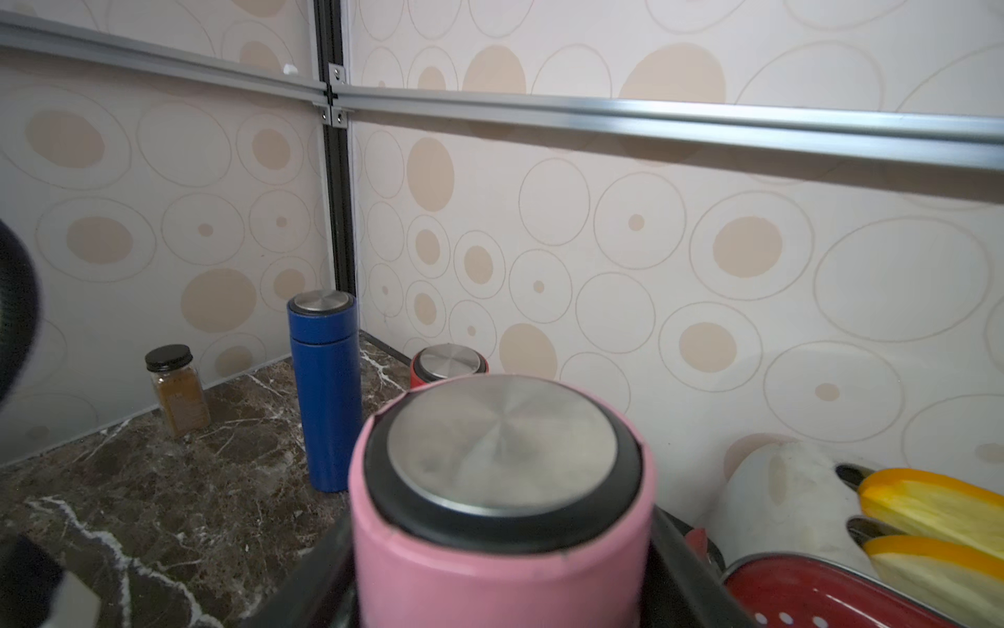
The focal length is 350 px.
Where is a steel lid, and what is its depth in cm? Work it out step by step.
Pixel: (447, 360)
Opposite edges: (420, 365), (480, 355)
Span in pixels = √((480 − 420)² + (365 − 355)²) = 61 px
Actual span ≈ 5.0 cm
Distance from the camera = focal length × actual span ÷ span in pixels = 350 × 5.0 ÷ 61 = 28.7 cm
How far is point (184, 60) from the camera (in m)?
0.45
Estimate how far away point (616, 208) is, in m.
0.42
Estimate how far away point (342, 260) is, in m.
0.72
